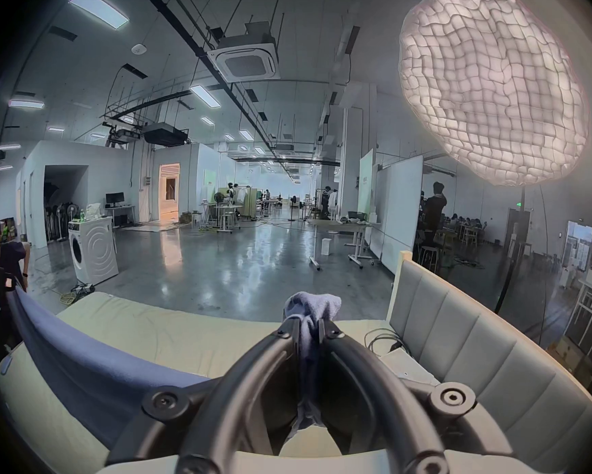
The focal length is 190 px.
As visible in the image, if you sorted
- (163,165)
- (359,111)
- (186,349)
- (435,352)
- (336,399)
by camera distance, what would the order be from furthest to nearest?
(163,165) > (359,111) > (186,349) > (435,352) > (336,399)

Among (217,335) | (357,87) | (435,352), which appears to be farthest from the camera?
(357,87)

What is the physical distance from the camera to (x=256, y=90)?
526.8cm

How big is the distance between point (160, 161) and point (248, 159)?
3.53m

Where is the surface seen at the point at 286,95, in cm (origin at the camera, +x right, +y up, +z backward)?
(-37.3, 484.4, -550.7)

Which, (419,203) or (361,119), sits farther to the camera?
(361,119)

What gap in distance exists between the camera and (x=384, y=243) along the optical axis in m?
3.29

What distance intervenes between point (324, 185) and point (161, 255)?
5.49m

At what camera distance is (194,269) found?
2.76 meters

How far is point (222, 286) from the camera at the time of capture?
229.4cm

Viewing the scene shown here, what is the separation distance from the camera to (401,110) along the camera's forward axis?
5.16 metres

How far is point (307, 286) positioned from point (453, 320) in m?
2.05

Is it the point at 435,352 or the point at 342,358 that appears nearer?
the point at 342,358

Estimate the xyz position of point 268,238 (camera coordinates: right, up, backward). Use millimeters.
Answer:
(-717, -29, -4976)

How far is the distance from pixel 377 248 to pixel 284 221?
359.6 centimetres

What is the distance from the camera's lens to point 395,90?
14.637ft

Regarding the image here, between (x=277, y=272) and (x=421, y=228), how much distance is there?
275.5 centimetres

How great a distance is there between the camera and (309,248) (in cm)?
421.2

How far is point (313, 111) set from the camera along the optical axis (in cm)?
615.9

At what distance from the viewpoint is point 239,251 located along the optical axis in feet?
12.53

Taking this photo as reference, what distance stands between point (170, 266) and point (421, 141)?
8.06 metres

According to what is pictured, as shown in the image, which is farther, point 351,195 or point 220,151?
point 220,151

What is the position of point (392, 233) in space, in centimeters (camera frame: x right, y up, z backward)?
(159.8, 6.6, -297.2)
